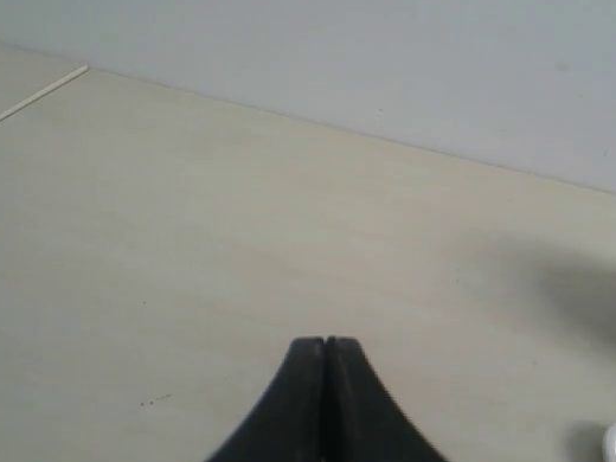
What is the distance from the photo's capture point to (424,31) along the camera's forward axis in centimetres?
59.2

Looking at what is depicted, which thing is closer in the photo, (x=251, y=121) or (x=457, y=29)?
(x=457, y=29)

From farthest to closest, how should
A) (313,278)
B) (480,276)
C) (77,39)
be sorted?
(77,39)
(480,276)
(313,278)

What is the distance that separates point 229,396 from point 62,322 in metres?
0.114

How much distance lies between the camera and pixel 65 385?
12.76 inches

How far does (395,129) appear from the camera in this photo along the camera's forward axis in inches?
26.03

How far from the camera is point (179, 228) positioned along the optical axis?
0.461 meters

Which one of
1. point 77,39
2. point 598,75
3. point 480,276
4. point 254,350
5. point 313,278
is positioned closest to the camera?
point 254,350

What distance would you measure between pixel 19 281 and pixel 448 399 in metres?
0.282

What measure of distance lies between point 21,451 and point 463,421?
0.237m

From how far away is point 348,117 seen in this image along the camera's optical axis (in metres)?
0.664

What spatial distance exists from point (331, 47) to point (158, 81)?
21.2 cm

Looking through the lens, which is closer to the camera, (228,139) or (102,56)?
(228,139)

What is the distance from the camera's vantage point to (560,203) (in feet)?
1.996

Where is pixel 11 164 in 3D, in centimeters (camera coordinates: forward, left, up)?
(49.5, 24.6, 5.6)

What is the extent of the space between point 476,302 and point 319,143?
26.6cm

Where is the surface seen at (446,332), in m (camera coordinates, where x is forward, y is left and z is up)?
(0.411, -0.098, -0.072)

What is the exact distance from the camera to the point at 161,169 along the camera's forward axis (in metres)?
0.529

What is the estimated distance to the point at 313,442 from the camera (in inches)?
3.16

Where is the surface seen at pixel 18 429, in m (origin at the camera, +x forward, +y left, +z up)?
(0.298, 0.144, -0.099)

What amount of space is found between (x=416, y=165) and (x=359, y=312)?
0.264 meters

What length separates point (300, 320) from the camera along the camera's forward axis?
1.298 feet

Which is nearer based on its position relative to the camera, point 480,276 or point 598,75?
point 480,276
